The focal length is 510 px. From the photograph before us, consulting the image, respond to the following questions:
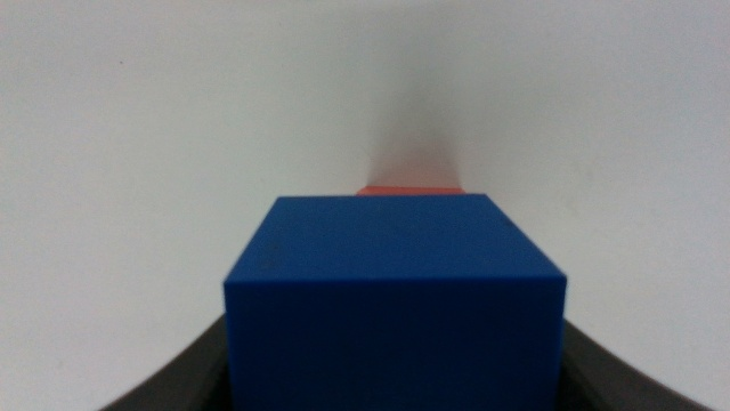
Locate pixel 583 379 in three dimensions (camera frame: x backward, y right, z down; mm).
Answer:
(-77, 34, 25)

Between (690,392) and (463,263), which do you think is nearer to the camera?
(463,263)

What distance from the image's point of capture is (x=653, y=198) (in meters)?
0.247

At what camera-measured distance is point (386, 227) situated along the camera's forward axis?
0.111 m

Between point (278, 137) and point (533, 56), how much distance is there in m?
0.129

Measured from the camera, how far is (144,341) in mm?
264

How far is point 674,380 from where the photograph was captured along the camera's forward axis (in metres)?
0.252

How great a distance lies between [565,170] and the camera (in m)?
0.249

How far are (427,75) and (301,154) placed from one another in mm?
72

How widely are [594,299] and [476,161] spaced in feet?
0.290

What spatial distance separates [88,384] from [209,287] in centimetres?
8.1

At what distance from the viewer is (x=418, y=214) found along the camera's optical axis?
0.120 metres

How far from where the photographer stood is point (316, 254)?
0.095 m

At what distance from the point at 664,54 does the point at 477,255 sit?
21.0cm

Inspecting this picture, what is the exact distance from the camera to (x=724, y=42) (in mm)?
242

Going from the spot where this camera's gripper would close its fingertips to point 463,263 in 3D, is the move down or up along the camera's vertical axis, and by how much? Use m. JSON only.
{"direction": "up", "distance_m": 0.022}

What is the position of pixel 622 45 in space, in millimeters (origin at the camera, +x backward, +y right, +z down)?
(-245, 125, -77)

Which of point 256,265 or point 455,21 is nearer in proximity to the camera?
point 256,265

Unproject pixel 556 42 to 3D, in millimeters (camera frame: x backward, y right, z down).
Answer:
(-247, 95, -79)

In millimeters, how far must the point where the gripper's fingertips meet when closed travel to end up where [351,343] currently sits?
38

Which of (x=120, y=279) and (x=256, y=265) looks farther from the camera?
(x=120, y=279)

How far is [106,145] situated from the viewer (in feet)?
0.851

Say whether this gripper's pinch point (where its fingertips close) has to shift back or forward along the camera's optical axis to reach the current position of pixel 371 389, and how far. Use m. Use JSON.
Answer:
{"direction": "back", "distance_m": 0.034}

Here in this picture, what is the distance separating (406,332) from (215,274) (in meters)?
0.194

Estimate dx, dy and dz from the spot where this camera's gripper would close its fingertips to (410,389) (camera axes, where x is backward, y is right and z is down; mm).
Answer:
(34, 1, -2)
